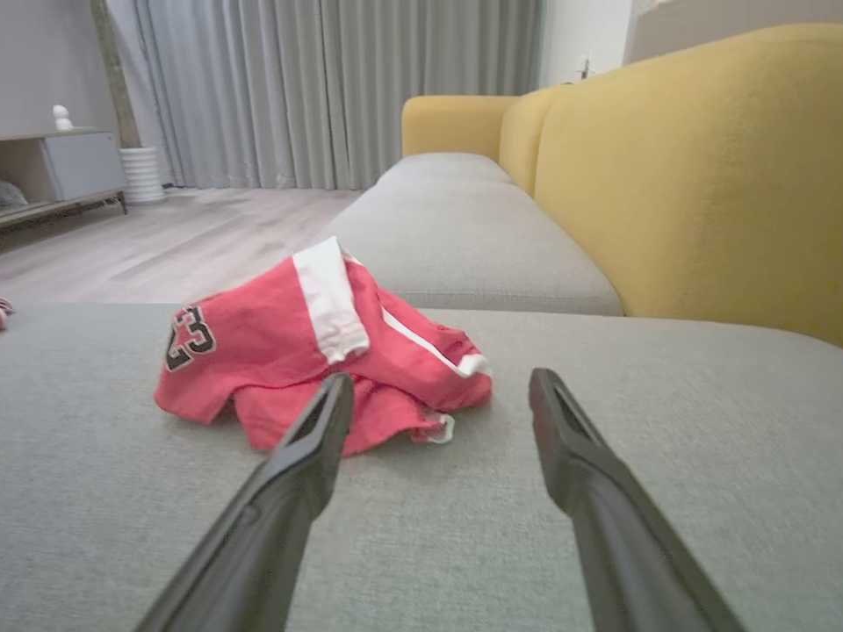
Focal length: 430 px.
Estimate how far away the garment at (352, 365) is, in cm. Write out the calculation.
Physical size ≈ 16.9 cm
Opposite edges: (198, 303), (458, 408)
Apparent size = sqrt((458 - 198)^2 + (408 - 303)^2) = 280 px
Depth = focal length * physical size / apparent size = 430 * 16.9 / 280 = 26.0 cm
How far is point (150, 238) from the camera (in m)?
2.186
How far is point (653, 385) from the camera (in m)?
0.332
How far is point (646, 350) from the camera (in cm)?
38.8
